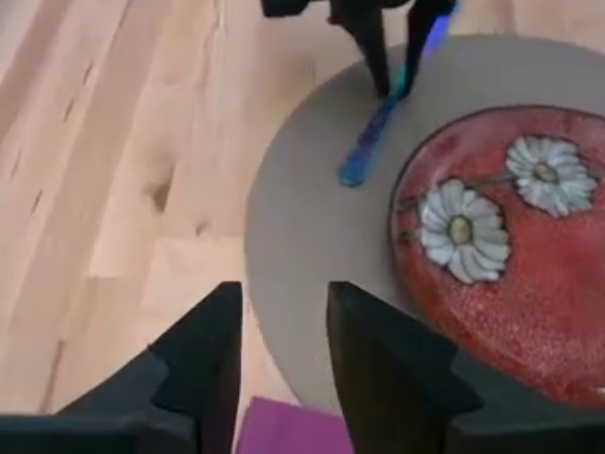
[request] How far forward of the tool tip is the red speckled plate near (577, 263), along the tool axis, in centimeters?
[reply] 21.0 centimeters
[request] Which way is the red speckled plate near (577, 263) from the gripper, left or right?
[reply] right
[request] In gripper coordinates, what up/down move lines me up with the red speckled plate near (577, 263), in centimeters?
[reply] 8.9 centimeters down
